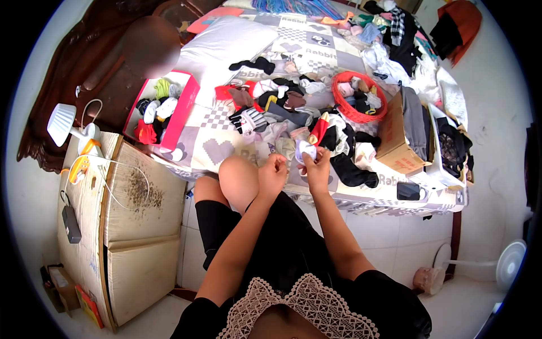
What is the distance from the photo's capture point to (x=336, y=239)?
36.6 centimetres

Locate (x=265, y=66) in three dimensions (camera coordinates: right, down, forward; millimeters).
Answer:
(-30, -484, 734)

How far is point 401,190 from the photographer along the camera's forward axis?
85.4 cm

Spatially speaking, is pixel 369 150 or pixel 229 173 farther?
pixel 369 150

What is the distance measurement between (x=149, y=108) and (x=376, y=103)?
0.93 m

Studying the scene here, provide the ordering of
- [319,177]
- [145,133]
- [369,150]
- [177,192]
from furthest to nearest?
1. [177,192]
2. [369,150]
3. [145,133]
4. [319,177]

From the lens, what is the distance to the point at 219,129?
2.106 feet

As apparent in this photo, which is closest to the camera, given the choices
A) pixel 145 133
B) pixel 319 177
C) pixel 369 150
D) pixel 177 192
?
pixel 319 177

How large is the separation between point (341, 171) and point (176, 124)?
63.8 centimetres

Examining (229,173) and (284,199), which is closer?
(229,173)

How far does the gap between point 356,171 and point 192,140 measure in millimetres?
643

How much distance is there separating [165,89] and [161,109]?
0.14 meters

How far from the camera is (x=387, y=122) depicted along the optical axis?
24.08 inches

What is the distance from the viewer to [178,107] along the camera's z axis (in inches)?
20.96

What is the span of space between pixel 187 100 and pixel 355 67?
2.986 ft

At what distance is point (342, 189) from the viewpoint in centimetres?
61.8

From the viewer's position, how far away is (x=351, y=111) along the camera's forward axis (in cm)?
62.5

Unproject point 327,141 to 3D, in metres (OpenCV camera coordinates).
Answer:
(0.199, -0.094, 0.600)

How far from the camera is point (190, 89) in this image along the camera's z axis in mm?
566

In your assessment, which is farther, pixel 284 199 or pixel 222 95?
pixel 222 95

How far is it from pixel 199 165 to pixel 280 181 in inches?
13.55

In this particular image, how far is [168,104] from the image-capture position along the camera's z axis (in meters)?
0.51

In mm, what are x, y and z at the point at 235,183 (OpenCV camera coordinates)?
(-101, 44, 476)
